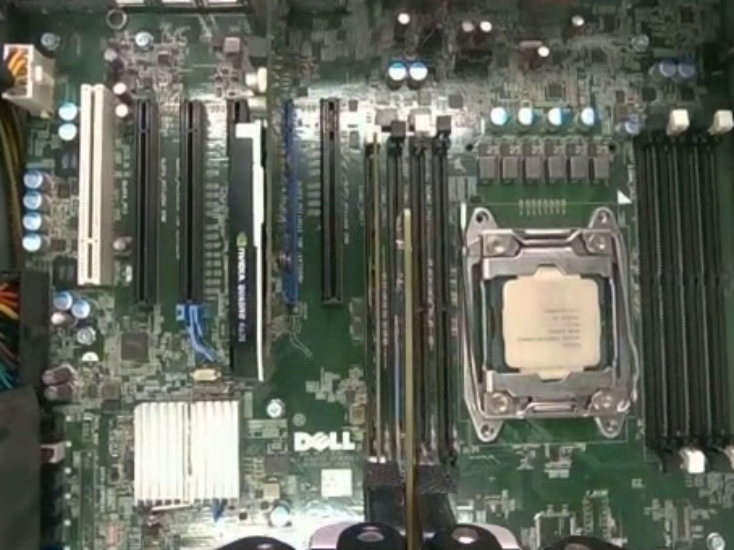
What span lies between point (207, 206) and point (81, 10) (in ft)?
0.35

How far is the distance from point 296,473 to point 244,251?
0.12 meters

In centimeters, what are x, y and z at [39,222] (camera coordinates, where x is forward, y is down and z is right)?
(27.3, -2.3, -14.1)

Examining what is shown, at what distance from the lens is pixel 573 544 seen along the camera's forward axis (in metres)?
0.11

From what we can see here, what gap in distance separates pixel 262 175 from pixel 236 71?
9.4 centimetres

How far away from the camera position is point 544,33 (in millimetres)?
293

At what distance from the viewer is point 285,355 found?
0.28 m

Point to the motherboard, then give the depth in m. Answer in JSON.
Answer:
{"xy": [337, 401], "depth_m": 0.285}

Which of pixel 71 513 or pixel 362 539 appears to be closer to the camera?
pixel 362 539

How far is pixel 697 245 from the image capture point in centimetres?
29.0

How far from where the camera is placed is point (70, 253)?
279 millimetres

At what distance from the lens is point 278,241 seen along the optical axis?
0.24 meters

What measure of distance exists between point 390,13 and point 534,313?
0.15 meters

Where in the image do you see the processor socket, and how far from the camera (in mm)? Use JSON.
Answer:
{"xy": [548, 319], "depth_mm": 282}

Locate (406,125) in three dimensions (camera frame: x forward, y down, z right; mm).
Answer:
(284, -67, 18)

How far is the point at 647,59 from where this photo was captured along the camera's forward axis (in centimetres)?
29.5

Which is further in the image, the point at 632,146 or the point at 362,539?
the point at 632,146

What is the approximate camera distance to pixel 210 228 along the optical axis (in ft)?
0.93
